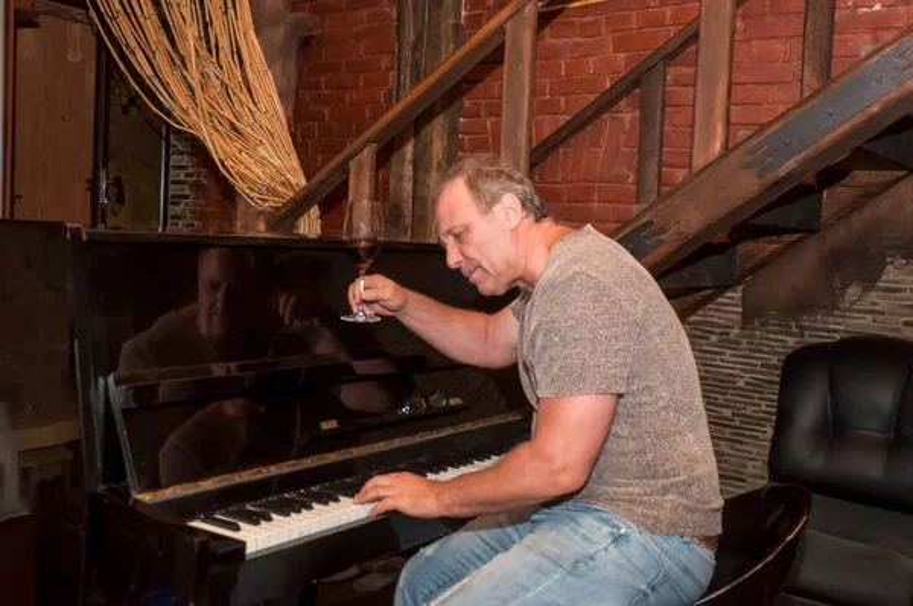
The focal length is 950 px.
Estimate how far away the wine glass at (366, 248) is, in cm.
198.7
